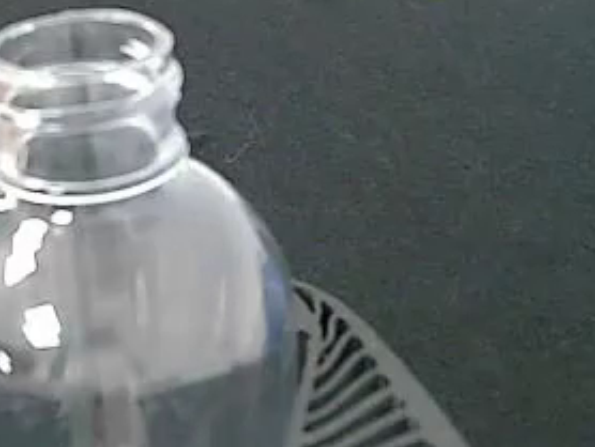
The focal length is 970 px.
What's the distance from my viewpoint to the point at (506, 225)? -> approx. 31.5 cm
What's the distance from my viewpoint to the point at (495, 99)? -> approx. 34.9 cm
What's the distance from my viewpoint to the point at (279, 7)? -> approx. 37.9 cm
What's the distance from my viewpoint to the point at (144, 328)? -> approx. 10.8 cm
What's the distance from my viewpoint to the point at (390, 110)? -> approx. 34.4 cm
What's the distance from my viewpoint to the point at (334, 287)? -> approx. 29.7 cm
